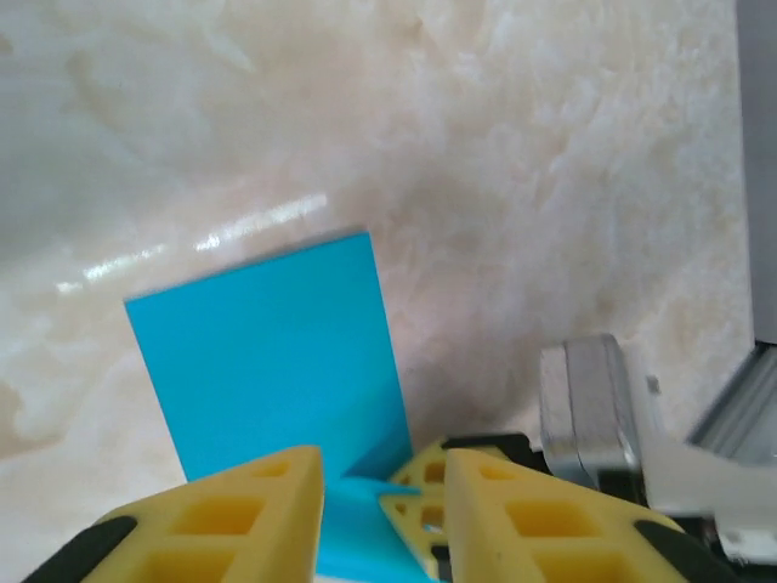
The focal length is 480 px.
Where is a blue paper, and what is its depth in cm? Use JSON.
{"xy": [268, 355], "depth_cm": 18.0}
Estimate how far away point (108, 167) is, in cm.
14.3
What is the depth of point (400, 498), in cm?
19.6
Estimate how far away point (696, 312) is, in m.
0.416
